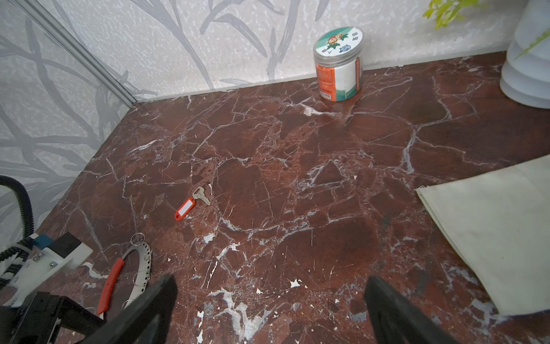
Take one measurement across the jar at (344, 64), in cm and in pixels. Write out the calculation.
True size ~ 7.5 cm
Endpoints: (315, 64), (361, 64)
Size in pixels = 361 - 315 = 46 px
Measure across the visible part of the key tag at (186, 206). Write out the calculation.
True size ~ 5.0 cm
Endpoints: (175, 219), (194, 199)
Size in pixels = sqrt((194 - 175)**2 + (219 - 199)**2) = 28 px
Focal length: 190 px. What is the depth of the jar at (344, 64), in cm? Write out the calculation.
Distance = focal length * true size / size in pixels = 190 * 7.5 / 46 = 31.0 cm
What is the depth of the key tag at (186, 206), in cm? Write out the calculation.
Distance = focal length * true size / size in pixels = 190 * 5.0 / 28 = 33.9 cm
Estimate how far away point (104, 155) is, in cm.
59.4
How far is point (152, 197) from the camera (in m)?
0.423
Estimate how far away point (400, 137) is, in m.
0.300
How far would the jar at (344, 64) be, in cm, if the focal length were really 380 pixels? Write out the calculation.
Distance = focal length * true size / size in pixels = 380 * 7.5 / 46 = 62.0 cm
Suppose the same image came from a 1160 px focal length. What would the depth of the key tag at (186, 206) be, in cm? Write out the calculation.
Distance = focal length * true size / size in pixels = 1160 * 5.0 / 28 = 207.1 cm
